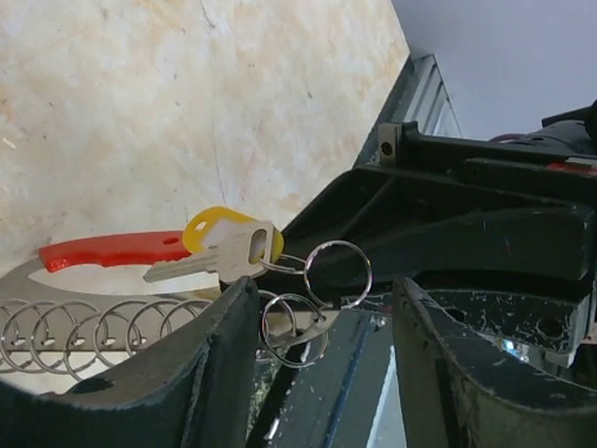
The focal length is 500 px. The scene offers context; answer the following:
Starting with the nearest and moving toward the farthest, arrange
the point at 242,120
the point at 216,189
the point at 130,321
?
the point at 130,321
the point at 216,189
the point at 242,120

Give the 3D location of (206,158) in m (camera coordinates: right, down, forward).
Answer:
(-0.058, -0.041, 0.322)

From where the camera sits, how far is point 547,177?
162 millimetres

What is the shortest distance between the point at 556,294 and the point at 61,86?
0.235 metres

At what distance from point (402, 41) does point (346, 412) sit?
0.472 meters

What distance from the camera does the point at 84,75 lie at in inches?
10.14

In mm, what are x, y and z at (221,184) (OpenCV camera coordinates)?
(-50, -26, 332)

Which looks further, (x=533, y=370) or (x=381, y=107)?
(x=381, y=107)

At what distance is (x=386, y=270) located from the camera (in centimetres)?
17.0

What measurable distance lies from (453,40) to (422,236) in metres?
0.628

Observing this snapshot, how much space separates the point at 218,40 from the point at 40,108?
0.147m

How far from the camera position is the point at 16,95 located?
22.8 centimetres

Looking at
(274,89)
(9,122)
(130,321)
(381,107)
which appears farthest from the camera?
(381,107)

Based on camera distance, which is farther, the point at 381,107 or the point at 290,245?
the point at 381,107

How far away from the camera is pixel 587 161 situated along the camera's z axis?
161 millimetres

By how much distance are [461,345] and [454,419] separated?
1.9 centimetres

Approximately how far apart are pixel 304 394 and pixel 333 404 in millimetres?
41

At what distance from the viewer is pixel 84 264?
245 mm

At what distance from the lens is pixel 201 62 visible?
330 millimetres

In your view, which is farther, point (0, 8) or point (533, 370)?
point (0, 8)

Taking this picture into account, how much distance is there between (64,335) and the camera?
0.532 ft

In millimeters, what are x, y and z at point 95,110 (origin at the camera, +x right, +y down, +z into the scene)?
(-103, -58, 261)

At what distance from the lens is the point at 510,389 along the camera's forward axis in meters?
0.071
